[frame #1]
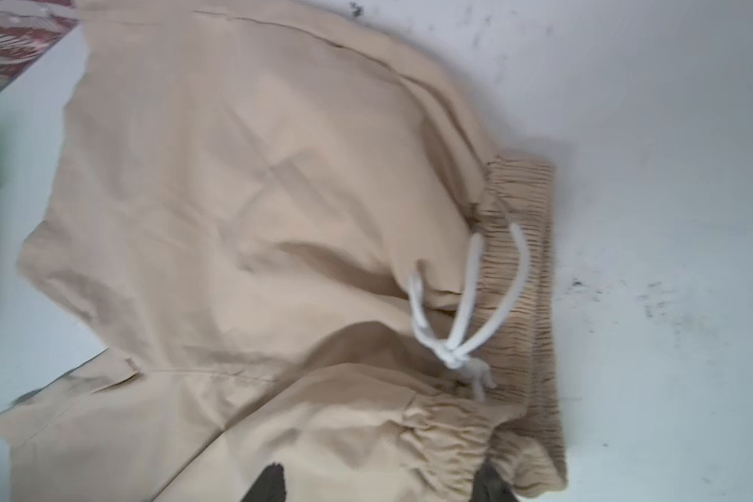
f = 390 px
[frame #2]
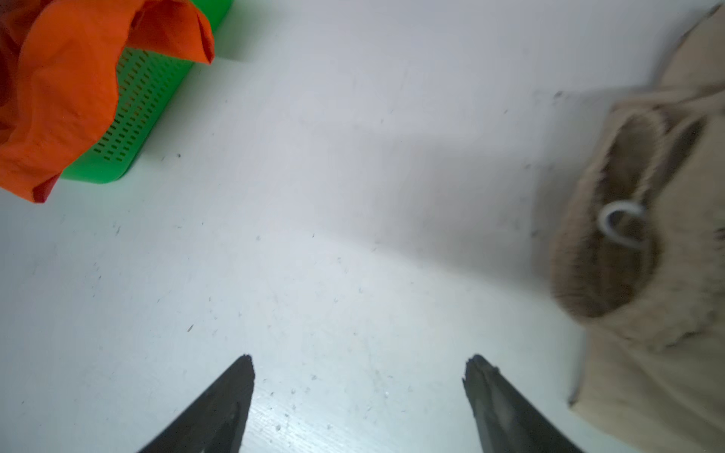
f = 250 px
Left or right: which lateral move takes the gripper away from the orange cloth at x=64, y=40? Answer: right
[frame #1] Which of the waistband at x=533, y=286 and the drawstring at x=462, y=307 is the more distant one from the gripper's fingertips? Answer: waistband
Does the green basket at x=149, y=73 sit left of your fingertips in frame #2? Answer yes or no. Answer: yes
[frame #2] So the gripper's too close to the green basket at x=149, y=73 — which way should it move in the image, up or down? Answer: down
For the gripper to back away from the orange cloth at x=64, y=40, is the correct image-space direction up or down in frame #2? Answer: down
